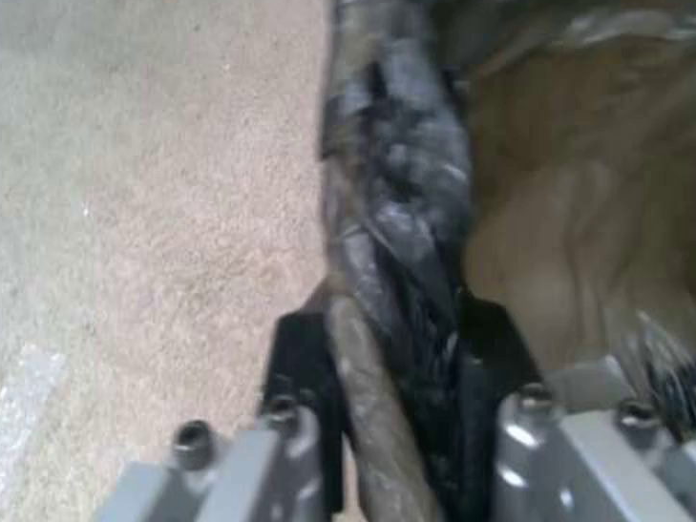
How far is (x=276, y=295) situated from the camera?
39.9cm

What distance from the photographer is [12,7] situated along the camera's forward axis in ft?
1.884

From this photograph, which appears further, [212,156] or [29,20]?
[29,20]

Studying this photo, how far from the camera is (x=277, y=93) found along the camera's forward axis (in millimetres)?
490

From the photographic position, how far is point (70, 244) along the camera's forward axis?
0.442m

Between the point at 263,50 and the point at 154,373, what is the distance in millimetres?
283

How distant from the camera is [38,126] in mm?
501

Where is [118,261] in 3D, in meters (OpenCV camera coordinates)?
(-0.212, 0.000, 0.431)

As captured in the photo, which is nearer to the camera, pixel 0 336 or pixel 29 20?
pixel 0 336

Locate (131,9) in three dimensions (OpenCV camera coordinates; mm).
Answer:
(-261, -227, 568)

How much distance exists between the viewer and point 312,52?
50.3 cm

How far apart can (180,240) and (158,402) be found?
0.119 meters

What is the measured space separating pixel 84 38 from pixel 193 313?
0.327m

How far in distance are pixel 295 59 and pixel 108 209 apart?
221mm

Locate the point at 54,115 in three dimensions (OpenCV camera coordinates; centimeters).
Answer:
(-31.6, -11.7, 50.4)

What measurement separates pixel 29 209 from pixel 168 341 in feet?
0.653

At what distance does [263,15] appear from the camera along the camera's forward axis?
0.535 m

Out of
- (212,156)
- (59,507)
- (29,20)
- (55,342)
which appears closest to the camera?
(59,507)

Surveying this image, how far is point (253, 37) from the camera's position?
52.4cm

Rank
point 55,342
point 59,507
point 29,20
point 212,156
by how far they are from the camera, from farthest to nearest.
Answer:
1. point 29,20
2. point 212,156
3. point 55,342
4. point 59,507

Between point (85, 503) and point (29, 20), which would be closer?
point (85, 503)

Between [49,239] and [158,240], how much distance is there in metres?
0.110

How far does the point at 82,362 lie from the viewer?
0.395 m
